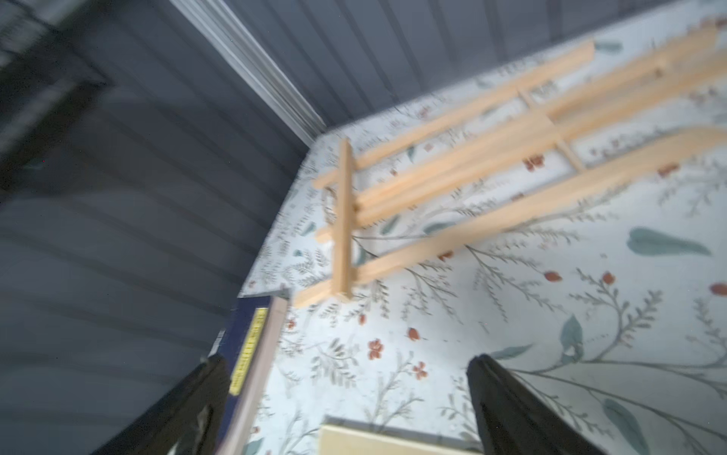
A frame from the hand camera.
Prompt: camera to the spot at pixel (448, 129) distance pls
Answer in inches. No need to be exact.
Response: About 12 inches

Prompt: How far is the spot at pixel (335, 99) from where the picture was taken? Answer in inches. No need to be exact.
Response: About 20 inches

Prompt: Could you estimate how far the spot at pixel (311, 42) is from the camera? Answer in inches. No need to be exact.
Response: About 16 inches

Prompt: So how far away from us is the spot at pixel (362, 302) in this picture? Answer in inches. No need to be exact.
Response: About 11 inches

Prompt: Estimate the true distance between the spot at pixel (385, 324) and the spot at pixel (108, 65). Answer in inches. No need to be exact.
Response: About 19 inches

